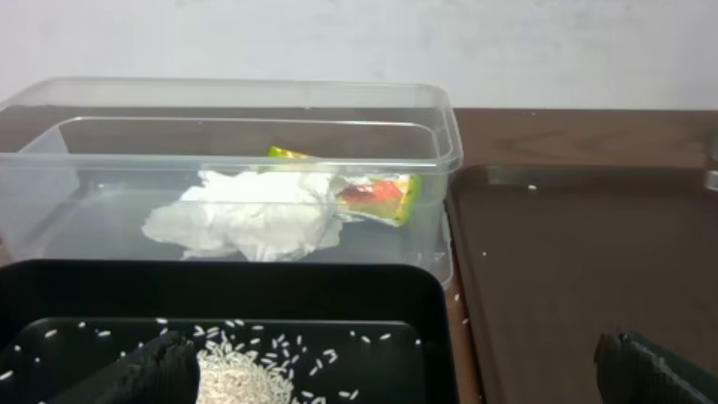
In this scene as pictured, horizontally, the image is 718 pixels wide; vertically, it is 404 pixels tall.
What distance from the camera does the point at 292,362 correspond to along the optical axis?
29.7 centimetres

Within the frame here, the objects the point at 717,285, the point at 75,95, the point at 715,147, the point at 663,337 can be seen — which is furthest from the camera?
the point at 715,147

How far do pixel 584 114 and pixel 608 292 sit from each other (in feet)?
1.11

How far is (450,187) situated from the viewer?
1.455ft

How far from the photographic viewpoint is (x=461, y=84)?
59.9 cm

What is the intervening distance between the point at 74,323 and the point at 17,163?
106 millimetres

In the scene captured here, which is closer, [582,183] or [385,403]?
[385,403]

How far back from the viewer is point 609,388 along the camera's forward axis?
8.8 cm

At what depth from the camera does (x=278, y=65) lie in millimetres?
592

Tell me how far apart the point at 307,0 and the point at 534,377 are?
1.500 feet

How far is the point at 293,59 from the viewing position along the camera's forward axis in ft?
1.93

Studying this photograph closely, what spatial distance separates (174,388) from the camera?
9.9 centimetres

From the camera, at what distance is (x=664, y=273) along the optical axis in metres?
0.35

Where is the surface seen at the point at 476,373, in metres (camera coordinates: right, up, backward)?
(0.070, -0.102, -0.288)

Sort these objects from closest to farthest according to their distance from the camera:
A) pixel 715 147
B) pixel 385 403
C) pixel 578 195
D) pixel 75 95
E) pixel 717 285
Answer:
pixel 385 403 → pixel 717 285 → pixel 75 95 → pixel 578 195 → pixel 715 147

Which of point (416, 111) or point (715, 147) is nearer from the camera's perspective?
point (416, 111)

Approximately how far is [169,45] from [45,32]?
0.459 ft

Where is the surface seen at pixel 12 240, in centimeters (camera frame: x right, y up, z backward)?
(-23.7, -2.6, -35.0)

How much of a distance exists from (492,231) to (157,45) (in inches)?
17.54

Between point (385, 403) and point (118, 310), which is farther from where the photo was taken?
point (118, 310)

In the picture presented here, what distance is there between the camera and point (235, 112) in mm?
422

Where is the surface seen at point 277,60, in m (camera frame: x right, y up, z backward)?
(-0.097, 0.171, -0.588)

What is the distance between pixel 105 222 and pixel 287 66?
0.32 m
